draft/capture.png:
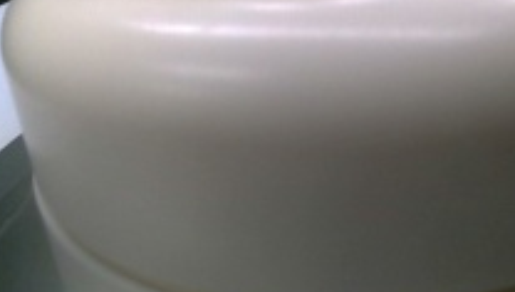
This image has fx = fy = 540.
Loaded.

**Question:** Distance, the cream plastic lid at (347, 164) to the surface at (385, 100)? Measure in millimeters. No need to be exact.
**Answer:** 6 mm

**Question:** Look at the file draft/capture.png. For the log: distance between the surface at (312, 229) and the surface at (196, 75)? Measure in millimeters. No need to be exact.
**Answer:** 17 mm

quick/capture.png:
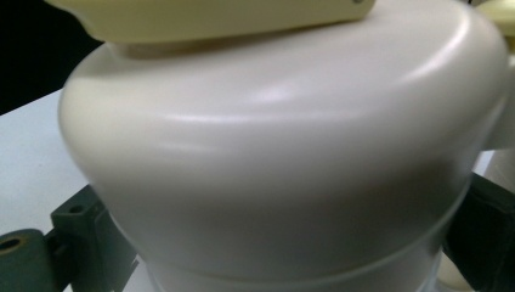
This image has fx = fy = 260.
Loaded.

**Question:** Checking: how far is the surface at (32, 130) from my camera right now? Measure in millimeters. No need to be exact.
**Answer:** 279 mm

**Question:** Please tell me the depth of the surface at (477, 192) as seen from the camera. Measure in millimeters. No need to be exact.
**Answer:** 63 mm

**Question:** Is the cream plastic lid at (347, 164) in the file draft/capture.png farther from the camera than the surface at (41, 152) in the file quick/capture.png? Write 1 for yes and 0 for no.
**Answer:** 0

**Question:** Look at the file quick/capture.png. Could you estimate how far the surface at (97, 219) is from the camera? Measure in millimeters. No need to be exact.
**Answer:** 63 mm

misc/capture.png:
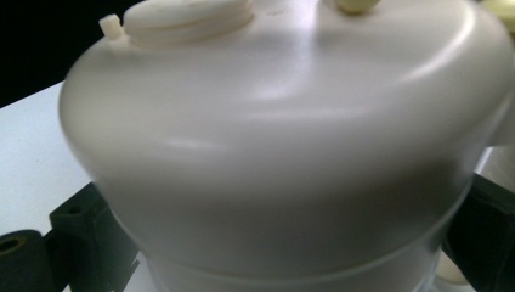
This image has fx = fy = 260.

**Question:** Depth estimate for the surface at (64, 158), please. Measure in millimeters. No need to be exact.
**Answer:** 221 mm

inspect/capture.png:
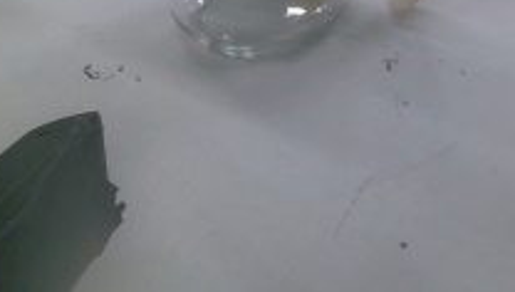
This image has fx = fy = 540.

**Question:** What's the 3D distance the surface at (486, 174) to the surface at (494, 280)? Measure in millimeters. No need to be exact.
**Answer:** 39 mm

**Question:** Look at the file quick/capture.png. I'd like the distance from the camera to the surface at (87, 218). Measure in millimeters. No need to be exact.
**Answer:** 61 mm

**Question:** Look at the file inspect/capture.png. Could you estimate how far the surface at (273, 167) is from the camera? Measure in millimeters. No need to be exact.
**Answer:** 189 mm

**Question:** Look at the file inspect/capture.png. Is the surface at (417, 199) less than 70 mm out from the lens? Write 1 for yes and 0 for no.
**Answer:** 0

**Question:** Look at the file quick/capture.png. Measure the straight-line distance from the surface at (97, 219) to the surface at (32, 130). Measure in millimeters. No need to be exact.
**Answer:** 296 mm

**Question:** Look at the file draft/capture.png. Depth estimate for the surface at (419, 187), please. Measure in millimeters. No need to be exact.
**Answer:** 48 mm

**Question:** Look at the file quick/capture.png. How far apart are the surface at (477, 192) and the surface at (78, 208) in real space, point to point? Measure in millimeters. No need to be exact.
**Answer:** 96 mm

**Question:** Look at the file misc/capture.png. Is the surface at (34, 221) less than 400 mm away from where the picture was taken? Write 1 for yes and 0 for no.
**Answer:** 1

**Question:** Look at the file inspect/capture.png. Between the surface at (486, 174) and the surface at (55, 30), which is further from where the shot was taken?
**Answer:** the surface at (55, 30)

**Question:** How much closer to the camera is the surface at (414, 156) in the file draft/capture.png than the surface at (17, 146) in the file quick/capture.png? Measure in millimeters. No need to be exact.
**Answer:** 209 mm

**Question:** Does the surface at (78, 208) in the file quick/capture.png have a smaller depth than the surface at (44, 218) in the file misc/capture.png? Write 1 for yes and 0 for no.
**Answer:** 1

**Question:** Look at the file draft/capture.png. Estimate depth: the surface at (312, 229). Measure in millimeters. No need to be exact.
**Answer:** 50 mm

